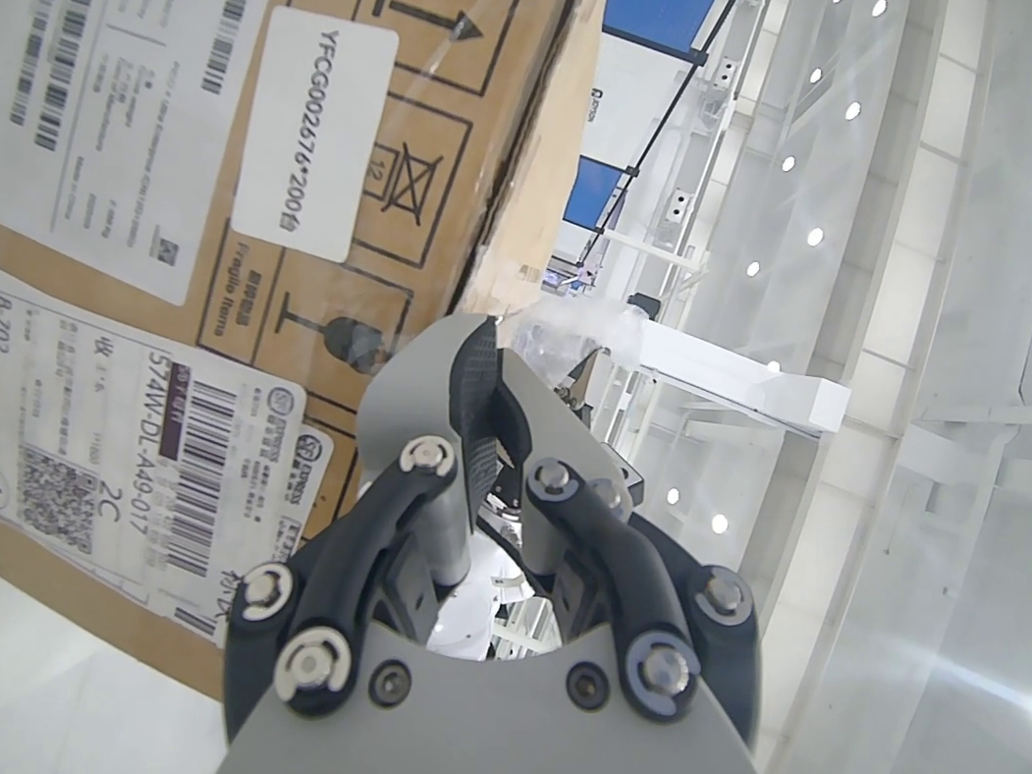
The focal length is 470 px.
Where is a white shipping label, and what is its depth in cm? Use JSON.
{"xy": [325, 71], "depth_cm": 9.9}
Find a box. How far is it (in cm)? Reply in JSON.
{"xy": [246, 95], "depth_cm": 10.2}
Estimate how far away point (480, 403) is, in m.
0.110
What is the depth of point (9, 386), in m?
0.123
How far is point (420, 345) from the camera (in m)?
0.101
